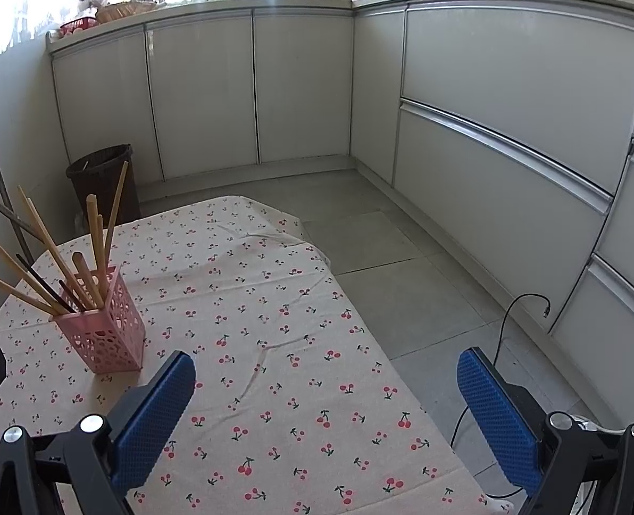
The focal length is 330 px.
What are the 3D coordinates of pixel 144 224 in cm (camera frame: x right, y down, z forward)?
(-33.3, -6.5, 56.8)

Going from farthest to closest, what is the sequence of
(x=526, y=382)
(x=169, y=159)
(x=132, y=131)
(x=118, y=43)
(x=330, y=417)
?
(x=169, y=159), (x=132, y=131), (x=118, y=43), (x=526, y=382), (x=330, y=417)

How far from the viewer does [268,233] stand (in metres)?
0.534

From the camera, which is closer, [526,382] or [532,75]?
[532,75]

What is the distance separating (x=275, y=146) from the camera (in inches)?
51.05

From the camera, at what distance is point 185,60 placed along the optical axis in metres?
0.974

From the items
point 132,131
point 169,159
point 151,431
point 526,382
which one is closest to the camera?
point 151,431

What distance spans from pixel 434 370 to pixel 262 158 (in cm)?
105.6

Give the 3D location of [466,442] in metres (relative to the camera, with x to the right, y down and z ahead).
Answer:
(0.265, 0.331, 0.475)

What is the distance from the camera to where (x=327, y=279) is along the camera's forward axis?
1.476 feet

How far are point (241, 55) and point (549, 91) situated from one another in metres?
1.028

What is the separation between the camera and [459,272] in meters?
0.875

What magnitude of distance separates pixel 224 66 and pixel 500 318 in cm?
122.2

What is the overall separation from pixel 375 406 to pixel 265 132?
3.889 ft

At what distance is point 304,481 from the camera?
23.0 centimetres

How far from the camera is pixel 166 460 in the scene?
0.777 ft

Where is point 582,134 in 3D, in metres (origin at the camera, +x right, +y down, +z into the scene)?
(0.454, -0.215, 0.395)

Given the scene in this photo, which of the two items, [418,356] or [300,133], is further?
[300,133]

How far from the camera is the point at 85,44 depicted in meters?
0.781

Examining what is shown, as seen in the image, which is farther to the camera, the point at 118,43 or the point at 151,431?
the point at 118,43

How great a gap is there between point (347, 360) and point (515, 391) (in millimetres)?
272

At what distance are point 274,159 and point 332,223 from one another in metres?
0.442

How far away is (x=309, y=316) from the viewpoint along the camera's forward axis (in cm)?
39.2
